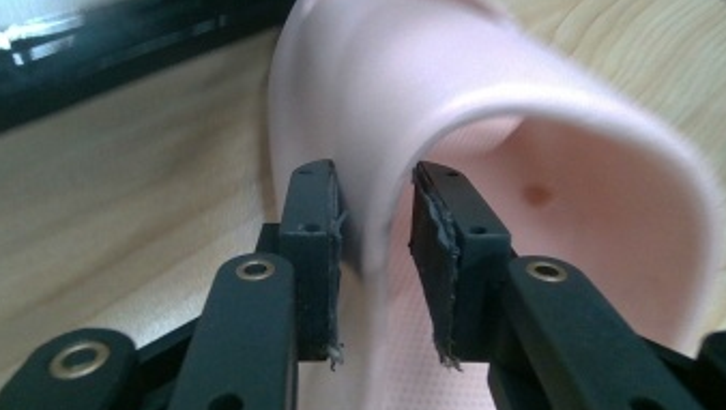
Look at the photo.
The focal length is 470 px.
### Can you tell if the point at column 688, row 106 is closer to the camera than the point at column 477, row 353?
Nope.

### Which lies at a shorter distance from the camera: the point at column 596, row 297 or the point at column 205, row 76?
point at column 596, row 297

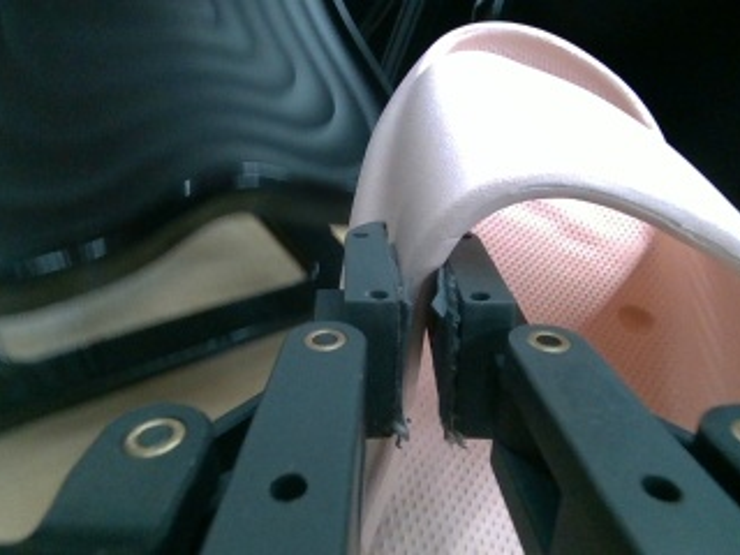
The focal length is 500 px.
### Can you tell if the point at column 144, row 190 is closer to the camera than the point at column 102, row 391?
Yep.

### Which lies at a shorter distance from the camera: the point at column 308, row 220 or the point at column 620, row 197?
point at column 620, row 197

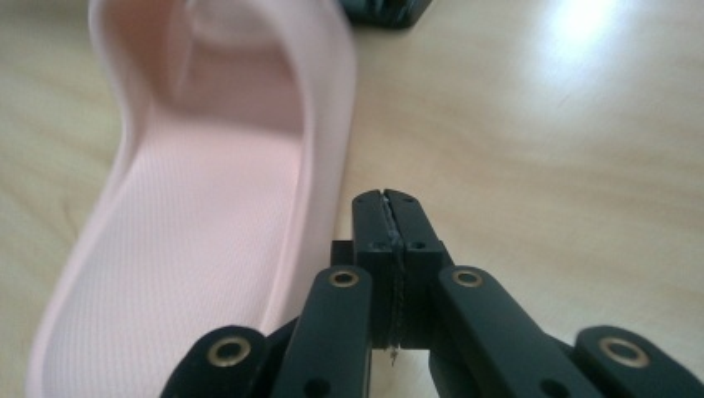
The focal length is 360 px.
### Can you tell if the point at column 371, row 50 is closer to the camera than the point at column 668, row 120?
Nope.

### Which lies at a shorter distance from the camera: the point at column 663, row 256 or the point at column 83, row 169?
point at column 663, row 256

